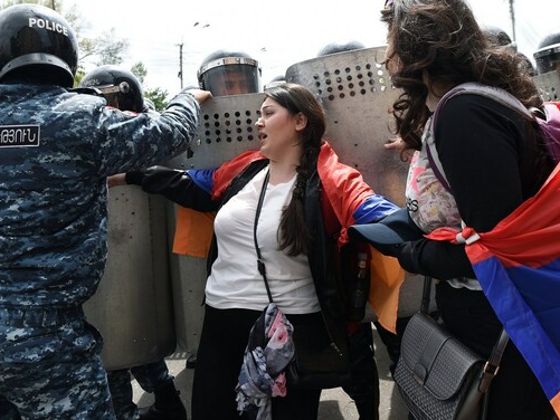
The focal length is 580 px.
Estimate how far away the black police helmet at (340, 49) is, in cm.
440.2
